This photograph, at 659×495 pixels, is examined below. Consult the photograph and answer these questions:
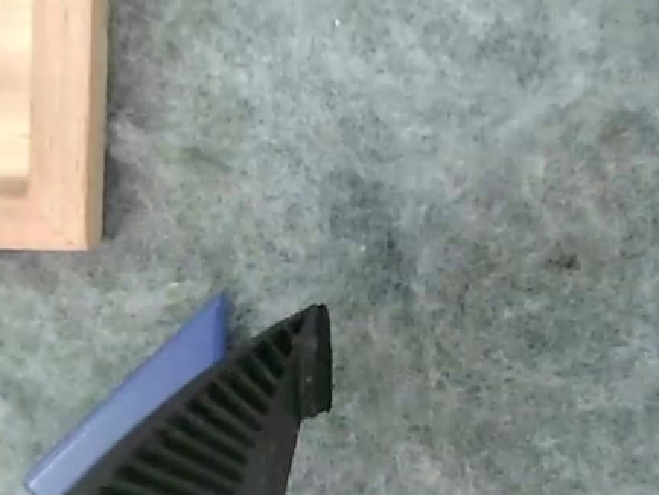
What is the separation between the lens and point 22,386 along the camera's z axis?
139mm

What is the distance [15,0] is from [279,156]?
5.6 centimetres

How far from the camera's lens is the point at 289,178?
0.448 feet

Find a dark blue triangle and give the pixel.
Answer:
(131, 413)

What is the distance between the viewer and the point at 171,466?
9.1cm

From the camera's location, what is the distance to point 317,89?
0.135 meters

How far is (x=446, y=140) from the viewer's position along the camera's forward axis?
5.35 inches

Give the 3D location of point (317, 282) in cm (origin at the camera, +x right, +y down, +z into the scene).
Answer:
(-0.2, 0.7, 13.8)

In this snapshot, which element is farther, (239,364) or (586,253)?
(586,253)

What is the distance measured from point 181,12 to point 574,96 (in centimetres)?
7.9

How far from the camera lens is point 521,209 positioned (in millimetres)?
137

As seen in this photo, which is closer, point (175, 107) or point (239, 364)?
point (239, 364)

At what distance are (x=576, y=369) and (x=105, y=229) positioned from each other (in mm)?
98

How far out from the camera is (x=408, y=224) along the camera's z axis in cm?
13.7

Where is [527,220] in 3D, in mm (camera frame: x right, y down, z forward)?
(40, -5, 137)

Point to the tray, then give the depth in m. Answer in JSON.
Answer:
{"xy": [63, 159], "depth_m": 0.127}

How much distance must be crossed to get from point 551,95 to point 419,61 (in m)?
0.027

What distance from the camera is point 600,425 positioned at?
141mm
